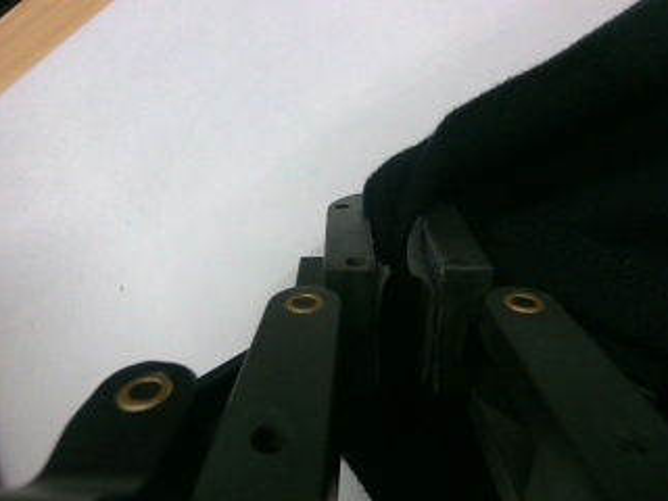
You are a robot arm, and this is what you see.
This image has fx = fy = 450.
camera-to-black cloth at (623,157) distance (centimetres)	10.7
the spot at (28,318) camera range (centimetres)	16.6
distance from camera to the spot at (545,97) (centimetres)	10.2
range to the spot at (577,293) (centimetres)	9.6
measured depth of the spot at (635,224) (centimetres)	10.0
